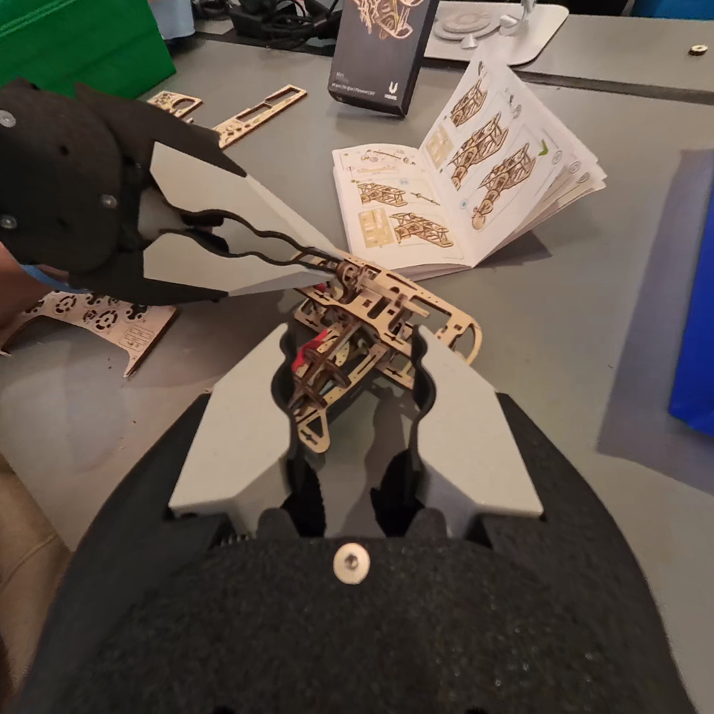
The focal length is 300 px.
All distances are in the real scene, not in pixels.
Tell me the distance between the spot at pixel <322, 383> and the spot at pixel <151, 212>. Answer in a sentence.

It comes to 126 mm.

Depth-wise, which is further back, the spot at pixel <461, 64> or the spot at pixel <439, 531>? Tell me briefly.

Probably the spot at pixel <461, 64>.

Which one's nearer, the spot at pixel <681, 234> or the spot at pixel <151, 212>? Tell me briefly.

The spot at pixel <151, 212>.

